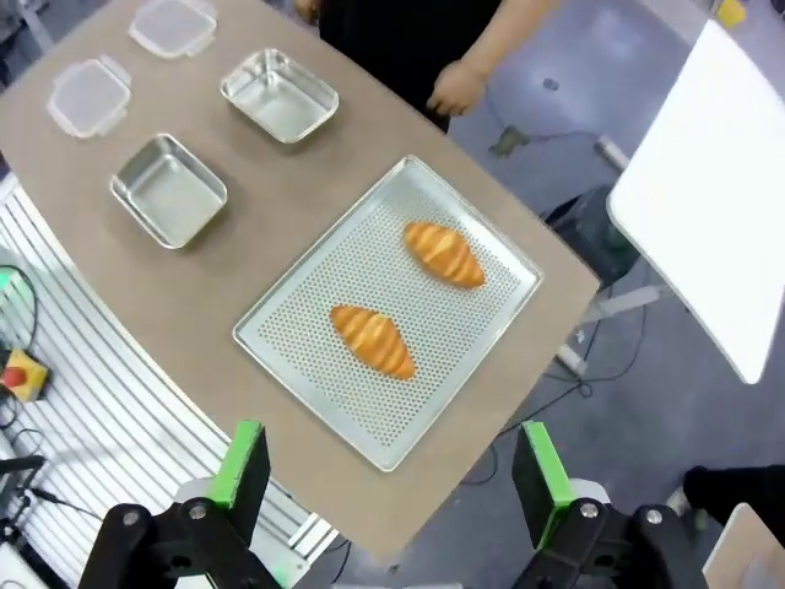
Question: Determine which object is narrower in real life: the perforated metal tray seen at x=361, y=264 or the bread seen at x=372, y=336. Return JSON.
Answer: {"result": "bread"}

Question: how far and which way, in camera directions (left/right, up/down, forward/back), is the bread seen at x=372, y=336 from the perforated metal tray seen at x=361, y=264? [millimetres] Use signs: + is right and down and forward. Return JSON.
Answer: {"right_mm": 20, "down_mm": 105, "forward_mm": -65}

